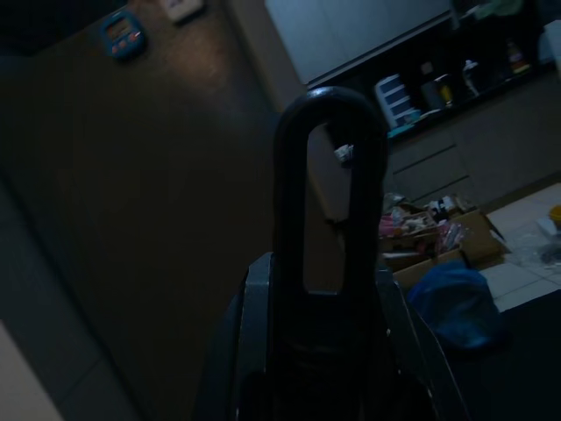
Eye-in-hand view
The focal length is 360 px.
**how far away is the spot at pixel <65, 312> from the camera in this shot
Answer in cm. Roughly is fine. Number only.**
72

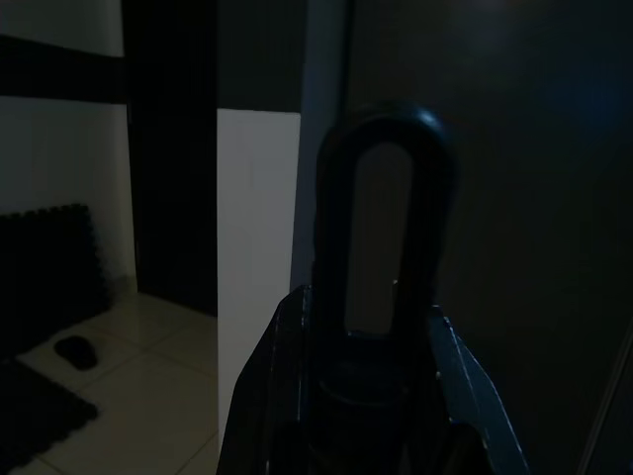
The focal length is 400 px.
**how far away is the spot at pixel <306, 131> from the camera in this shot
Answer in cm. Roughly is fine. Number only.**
68

